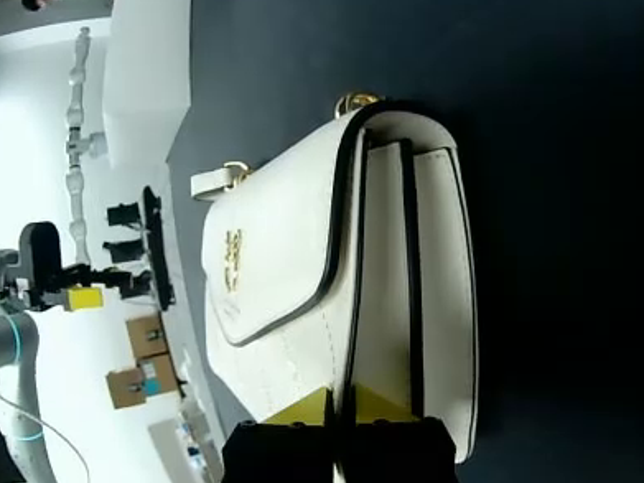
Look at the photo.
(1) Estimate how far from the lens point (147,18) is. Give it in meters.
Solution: ~0.446 m
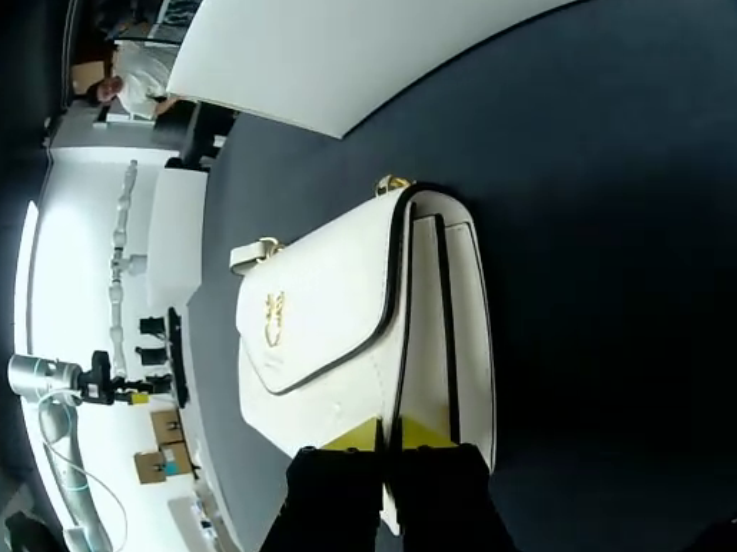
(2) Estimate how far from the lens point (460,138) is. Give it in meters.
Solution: ~0.152 m
